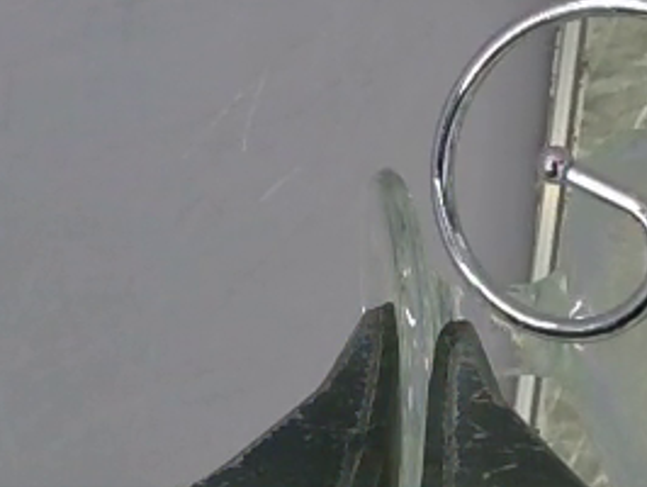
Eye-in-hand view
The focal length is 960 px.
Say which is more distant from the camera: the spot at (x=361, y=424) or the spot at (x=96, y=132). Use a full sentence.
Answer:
Comparing the spot at (x=361, y=424) with the spot at (x=96, y=132), the object at greater depth is the spot at (x=96, y=132).
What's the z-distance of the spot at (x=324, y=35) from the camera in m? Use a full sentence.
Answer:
In camera coordinates, the spot at (x=324, y=35) has a depth of 0.432 m.
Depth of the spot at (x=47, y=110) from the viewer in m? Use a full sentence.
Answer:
The depth at the spot at (x=47, y=110) is 0.345 m.
